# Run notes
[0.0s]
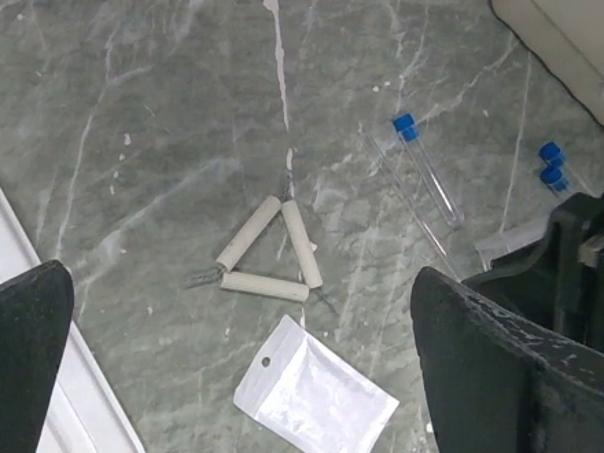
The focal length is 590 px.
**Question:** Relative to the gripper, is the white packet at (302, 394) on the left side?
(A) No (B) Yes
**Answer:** A

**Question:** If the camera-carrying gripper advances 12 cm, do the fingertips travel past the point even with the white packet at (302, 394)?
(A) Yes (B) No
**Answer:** A

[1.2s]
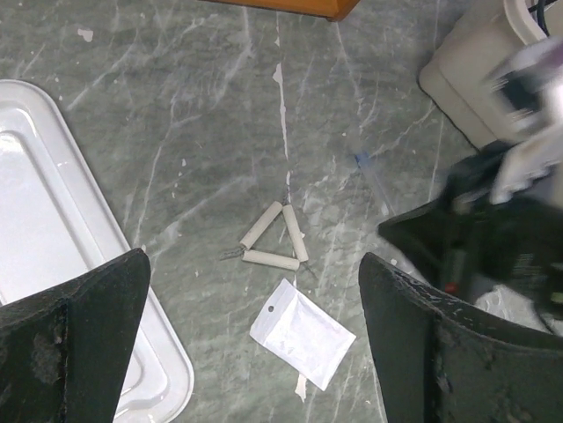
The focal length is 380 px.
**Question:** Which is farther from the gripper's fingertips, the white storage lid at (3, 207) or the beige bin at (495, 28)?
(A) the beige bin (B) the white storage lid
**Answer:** A

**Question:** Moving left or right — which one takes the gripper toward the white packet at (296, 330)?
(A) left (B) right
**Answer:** B

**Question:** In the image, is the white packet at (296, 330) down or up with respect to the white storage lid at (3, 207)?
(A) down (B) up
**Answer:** A

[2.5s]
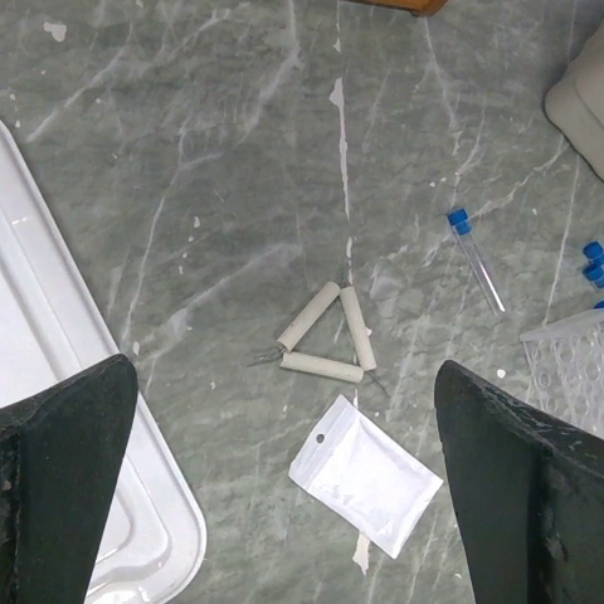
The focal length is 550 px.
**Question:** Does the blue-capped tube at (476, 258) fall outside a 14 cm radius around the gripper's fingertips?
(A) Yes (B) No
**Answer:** A

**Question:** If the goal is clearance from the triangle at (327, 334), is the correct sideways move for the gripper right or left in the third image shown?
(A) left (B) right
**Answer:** A

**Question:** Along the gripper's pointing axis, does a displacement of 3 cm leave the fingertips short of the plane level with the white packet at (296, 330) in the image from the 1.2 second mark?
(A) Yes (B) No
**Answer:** A

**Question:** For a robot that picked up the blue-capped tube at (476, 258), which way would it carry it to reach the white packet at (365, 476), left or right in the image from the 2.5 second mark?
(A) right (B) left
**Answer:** B

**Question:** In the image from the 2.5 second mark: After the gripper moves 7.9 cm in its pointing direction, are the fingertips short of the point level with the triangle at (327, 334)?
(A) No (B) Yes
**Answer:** B

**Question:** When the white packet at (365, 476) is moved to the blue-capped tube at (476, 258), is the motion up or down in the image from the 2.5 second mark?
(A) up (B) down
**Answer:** A

